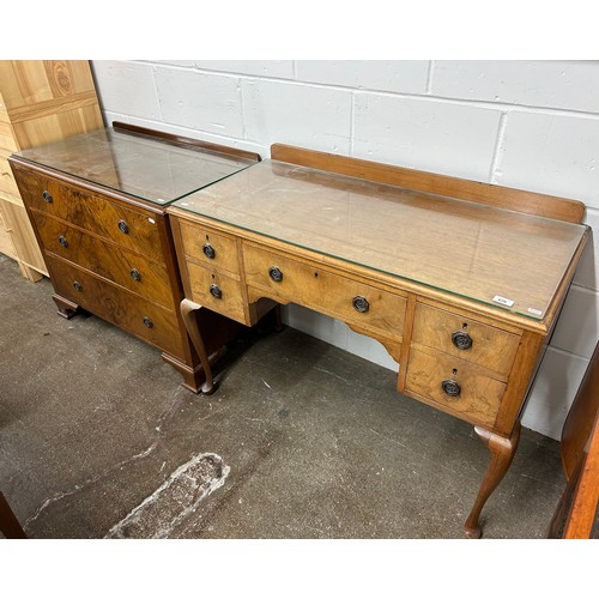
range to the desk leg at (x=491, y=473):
6.4 feet
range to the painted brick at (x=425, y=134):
7.1 feet
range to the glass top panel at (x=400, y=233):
6.6 feet
